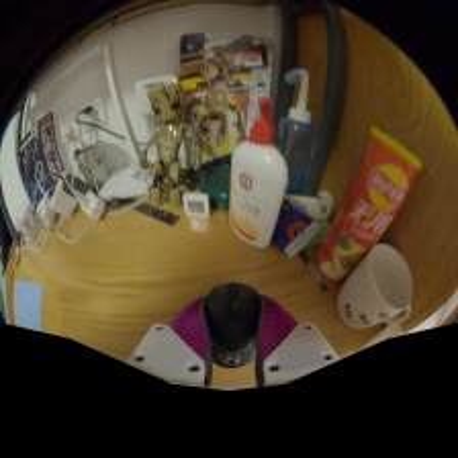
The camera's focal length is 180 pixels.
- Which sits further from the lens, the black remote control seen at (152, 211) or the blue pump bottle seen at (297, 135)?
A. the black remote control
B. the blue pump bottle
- A
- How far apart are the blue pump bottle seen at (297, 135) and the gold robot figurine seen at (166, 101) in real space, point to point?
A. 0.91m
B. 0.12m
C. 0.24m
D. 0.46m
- C
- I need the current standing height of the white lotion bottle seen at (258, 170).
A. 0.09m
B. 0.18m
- B
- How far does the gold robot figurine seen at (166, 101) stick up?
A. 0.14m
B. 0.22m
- B
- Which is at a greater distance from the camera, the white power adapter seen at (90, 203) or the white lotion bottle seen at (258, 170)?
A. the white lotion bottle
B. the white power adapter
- B
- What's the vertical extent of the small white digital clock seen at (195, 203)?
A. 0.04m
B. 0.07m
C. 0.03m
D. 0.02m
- A
